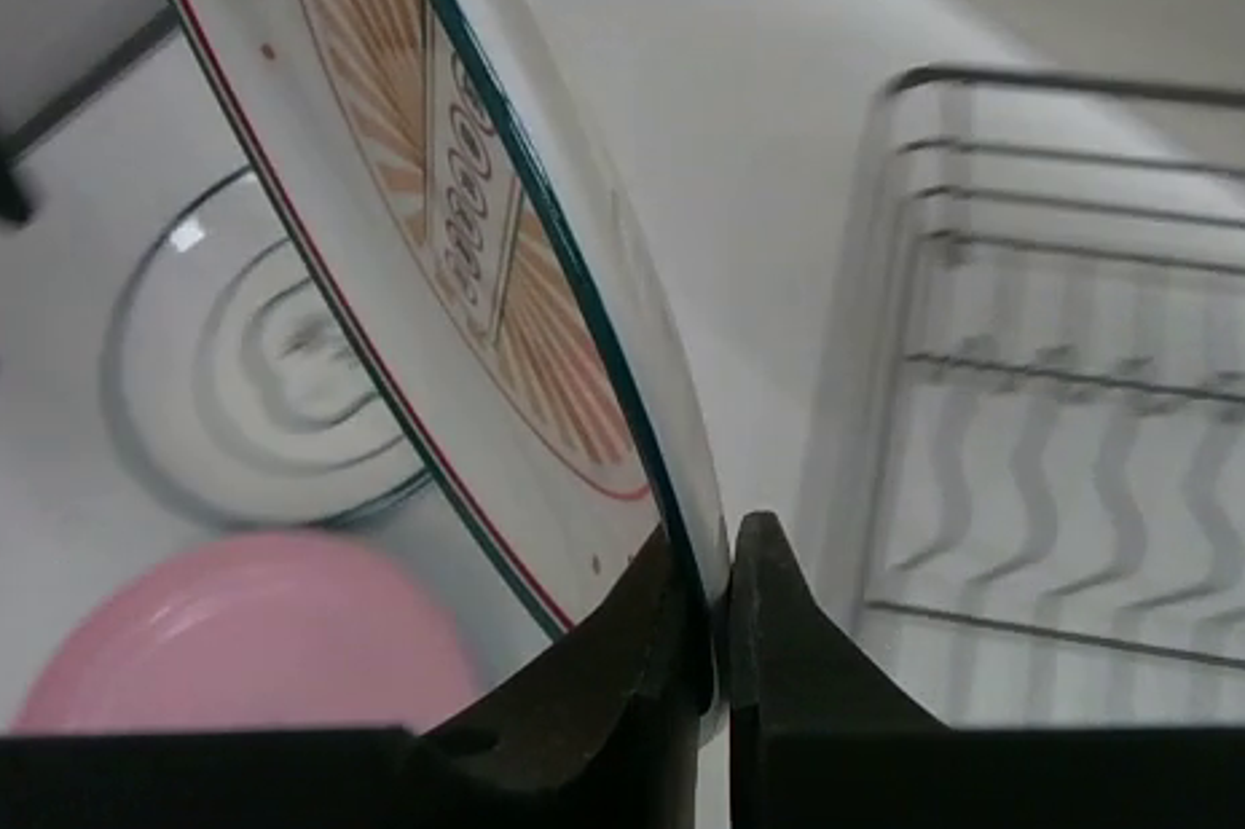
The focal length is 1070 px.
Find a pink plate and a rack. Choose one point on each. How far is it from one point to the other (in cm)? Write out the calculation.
Pink plate: at (253, 631), depth ≈ 44.7 cm
Rack: at (1219, 438), depth ≈ 45.1 cm
Difference in the image plane ≈ 41.9 cm
Depth difference = 45.1 - 44.7 = 0.4 cm
Total distance = sqrt(difference in the image plane^2 + depth difference^2) = sqrt(41.9^2 + 0.4^2) = 41.9 cm
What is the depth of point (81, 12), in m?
0.62
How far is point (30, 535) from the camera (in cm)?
48.8
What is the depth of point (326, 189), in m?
0.22
